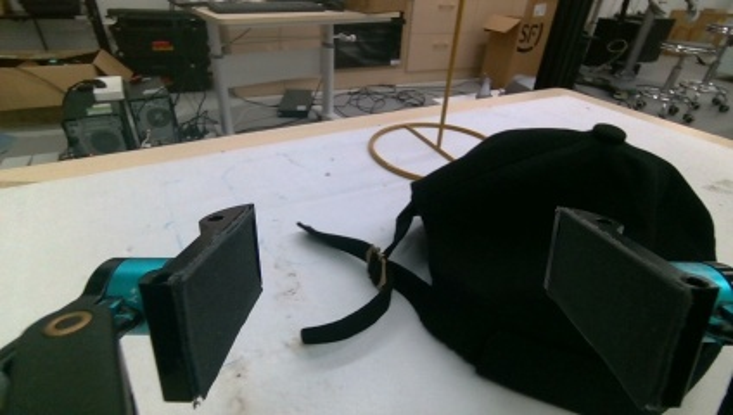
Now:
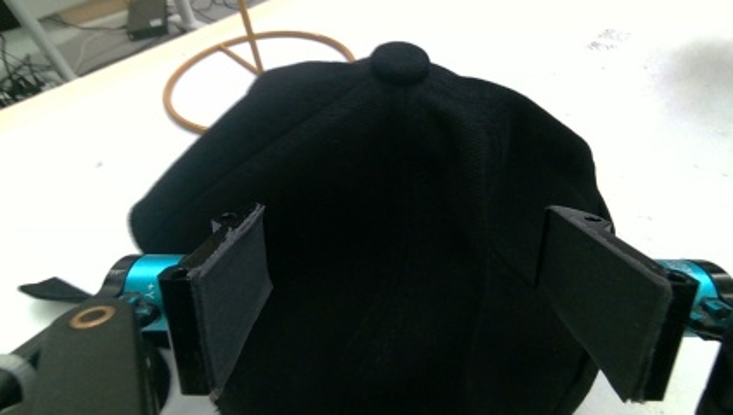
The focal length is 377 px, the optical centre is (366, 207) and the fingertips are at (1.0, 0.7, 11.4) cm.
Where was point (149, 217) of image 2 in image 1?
[425, 189]
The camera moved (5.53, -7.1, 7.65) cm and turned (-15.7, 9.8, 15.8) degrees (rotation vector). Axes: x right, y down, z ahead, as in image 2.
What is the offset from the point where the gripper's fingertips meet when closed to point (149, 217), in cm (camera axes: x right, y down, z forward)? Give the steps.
Match in image 1: (425, 189)
Lens distortion: small
Corrected for the turn = (425, 189) rotated by (15.7, -9.8, -15.8) degrees = (340, 76)
Disparity in x = 340 - 149 = 191 px
Pixels from centre = 340 - 366 = -26 px
Depth = (focal length × move right - pixels from centre × move ahead) / disparity = (377 × 5.53 - (-26) × 7.65) / 191 = (2084.81 - (-198.9)) / 191 = 2283.71 / 191 = 12.0 cm
Right of the camera = (x - centre x) × depth / focal length = (149 - 366) × 12.0 / 377 = -6.9 cm
Down from the camera = (y - centre y) × depth / focal length = (217 - 207) × 12.0 / 377 = 0.3 cm
From the fingertips = (right, down, depth) - fingertips = (-6.9, 0.3, 12.0) - (1.0, 0.7, 11.4) = (-7.9, -0.4, 0.6) cm
Would the fingertips close on that exact spot? no
